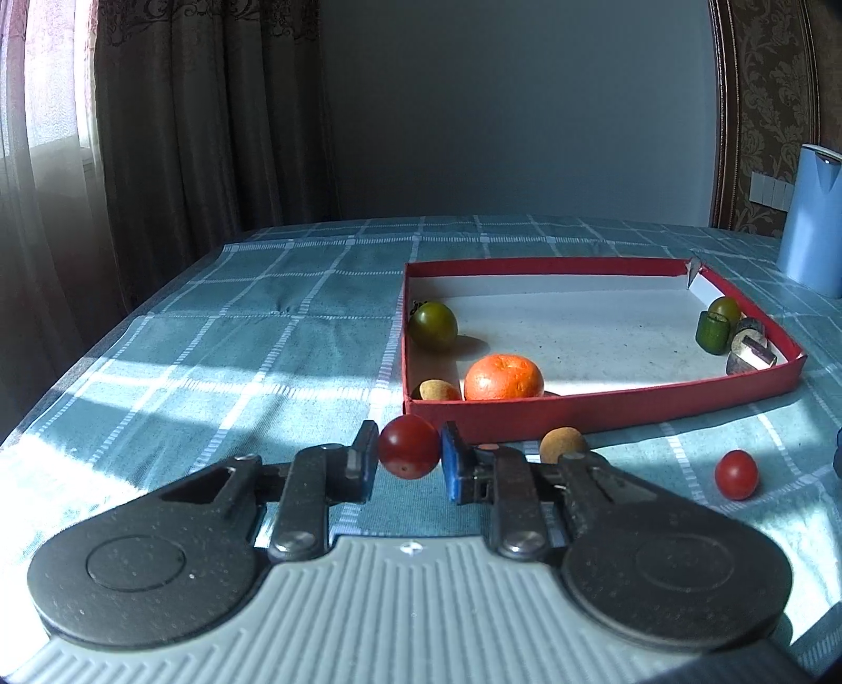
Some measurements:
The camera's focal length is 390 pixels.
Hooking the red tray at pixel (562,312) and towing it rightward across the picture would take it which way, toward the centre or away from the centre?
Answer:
Away from the centre.
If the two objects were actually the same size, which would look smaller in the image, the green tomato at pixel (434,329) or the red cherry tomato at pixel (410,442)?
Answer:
The green tomato.
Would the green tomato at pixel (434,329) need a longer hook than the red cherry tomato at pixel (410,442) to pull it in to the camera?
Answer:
Yes.
